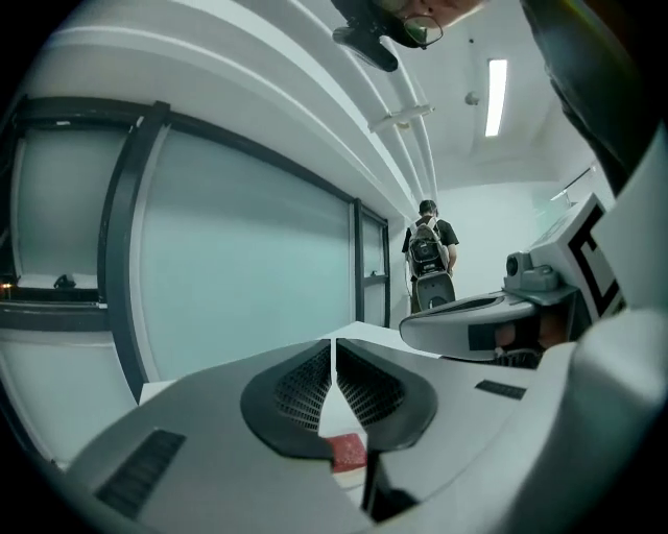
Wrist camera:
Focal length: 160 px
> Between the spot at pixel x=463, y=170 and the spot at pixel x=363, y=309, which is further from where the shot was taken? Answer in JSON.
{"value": "spot at pixel x=463, y=170"}
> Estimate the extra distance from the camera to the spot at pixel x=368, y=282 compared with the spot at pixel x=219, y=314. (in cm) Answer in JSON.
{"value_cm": 97.2}
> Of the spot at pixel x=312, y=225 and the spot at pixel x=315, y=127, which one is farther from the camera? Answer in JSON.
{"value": "spot at pixel x=312, y=225"}
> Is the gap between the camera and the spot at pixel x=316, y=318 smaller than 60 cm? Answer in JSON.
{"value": false}
